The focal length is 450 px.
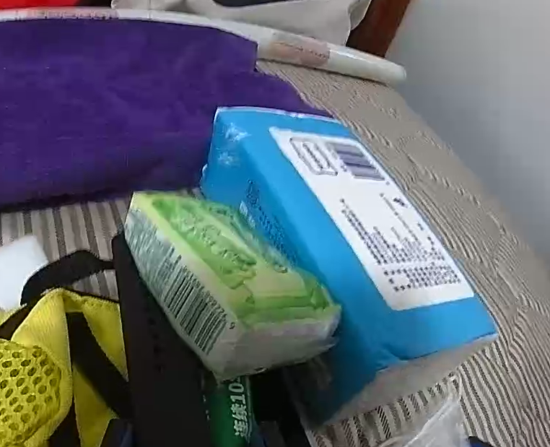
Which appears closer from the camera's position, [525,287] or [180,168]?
[180,168]

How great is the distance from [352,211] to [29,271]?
138 mm

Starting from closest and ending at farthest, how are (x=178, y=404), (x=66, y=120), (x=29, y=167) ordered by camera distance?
(x=178, y=404), (x=29, y=167), (x=66, y=120)

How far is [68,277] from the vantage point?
5.32 inches

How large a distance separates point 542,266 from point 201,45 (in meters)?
0.40

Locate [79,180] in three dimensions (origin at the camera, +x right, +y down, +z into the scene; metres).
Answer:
(-0.098, -0.025, 0.211)

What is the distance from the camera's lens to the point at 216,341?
4.75 inches

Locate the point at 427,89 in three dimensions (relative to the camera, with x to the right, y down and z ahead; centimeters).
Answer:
(25.9, -23.0, 69.2)

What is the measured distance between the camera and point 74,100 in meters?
0.28

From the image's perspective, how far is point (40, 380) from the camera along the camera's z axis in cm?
8.7

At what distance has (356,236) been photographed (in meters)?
0.18

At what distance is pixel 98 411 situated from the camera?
10.2cm

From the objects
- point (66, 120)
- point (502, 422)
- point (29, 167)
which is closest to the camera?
point (29, 167)

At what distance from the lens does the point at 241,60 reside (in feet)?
1.21

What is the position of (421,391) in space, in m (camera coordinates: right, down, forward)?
(0.082, 0.084, 0.216)

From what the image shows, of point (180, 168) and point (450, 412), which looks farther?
point (180, 168)

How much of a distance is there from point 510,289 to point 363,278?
254mm

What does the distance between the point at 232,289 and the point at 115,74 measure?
0.892ft

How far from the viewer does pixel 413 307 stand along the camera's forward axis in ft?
0.55

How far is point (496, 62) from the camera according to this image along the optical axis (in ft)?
1.90

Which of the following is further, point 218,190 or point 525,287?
point 525,287

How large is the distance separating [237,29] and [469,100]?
0.39m

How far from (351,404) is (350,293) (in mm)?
45
